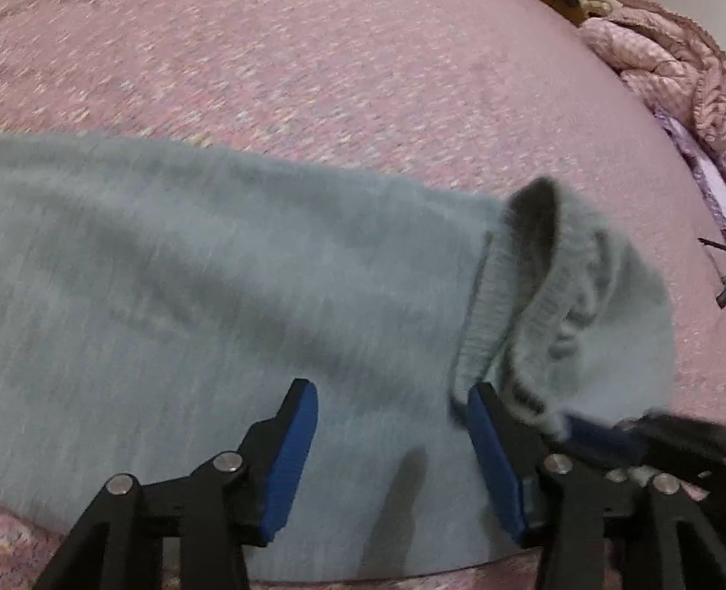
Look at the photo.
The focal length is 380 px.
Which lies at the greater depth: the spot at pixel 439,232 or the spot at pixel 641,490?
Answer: spot at pixel 439,232
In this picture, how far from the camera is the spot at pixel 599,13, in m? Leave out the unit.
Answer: 1.389
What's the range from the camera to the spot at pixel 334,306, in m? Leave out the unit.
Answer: 0.148
